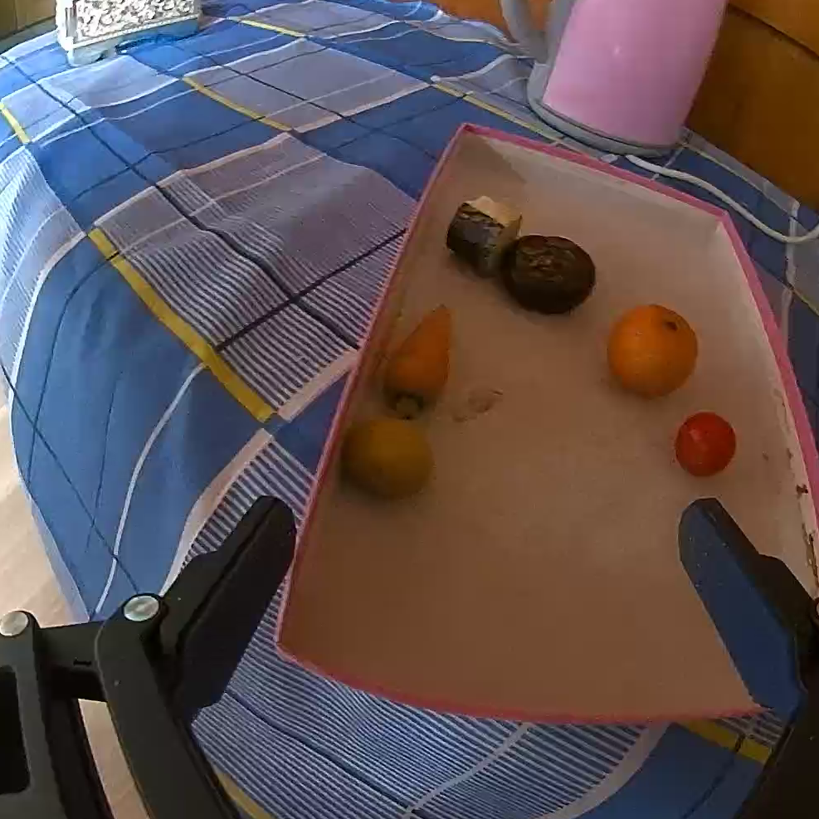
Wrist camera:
the dark round fruit at [547, 274] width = 4cm
the pink-edged tray at [524, 588] vs the patterned tissue box at [141, 7] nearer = the pink-edged tray
nearer to lens (the pink kettle at [621, 52] / the dark round fruit at [547, 274]) = the dark round fruit
